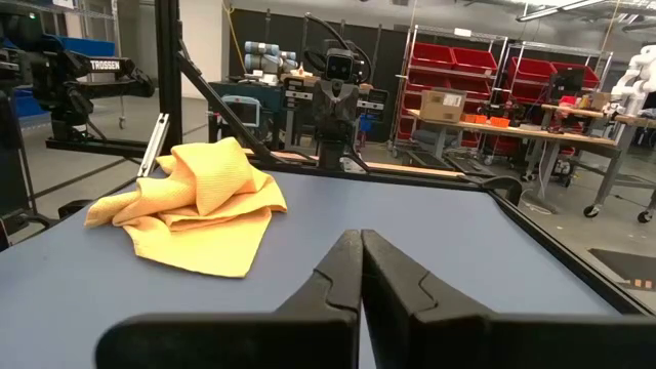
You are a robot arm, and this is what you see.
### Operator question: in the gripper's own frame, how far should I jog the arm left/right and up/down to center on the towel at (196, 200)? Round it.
8 inches left; 5 inches down.

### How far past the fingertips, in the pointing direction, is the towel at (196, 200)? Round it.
13 inches.

